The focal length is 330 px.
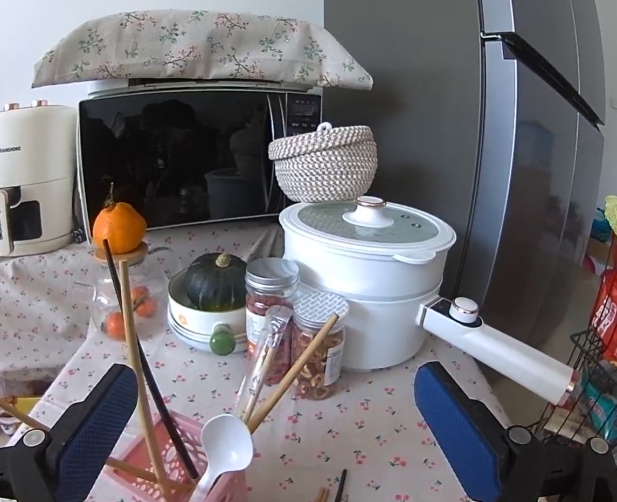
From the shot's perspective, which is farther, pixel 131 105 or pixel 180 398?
pixel 131 105

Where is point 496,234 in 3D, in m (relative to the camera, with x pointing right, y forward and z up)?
(0.325, 0.508, 0.033)

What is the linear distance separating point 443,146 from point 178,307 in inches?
21.23

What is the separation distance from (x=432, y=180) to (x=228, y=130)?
39.8cm

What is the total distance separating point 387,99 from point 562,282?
795 mm

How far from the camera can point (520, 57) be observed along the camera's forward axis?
41.5cm

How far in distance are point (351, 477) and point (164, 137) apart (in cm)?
54.8

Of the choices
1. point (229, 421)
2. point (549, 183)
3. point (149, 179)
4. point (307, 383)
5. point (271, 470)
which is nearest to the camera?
point (229, 421)

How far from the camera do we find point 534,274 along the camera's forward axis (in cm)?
65.7

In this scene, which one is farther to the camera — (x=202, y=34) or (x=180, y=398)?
(x=202, y=34)

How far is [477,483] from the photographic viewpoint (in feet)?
0.20

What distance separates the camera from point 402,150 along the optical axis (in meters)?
0.68

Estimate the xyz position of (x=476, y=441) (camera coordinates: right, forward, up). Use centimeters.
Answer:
(4.4, 6.7, -4.7)

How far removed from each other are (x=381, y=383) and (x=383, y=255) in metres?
0.17

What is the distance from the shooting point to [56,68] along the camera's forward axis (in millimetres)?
323

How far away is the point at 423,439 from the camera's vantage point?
30.8 cm

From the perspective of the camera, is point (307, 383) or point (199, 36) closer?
point (307, 383)

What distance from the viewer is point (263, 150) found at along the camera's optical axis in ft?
1.94

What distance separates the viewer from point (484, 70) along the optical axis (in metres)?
0.46

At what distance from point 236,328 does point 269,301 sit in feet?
0.27

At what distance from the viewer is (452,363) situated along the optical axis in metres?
0.43

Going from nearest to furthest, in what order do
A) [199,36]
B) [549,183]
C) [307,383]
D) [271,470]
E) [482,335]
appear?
[271,470] → [482,335] → [307,383] → [199,36] → [549,183]

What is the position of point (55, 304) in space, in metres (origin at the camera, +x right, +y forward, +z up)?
(-0.485, 0.499, -0.098)
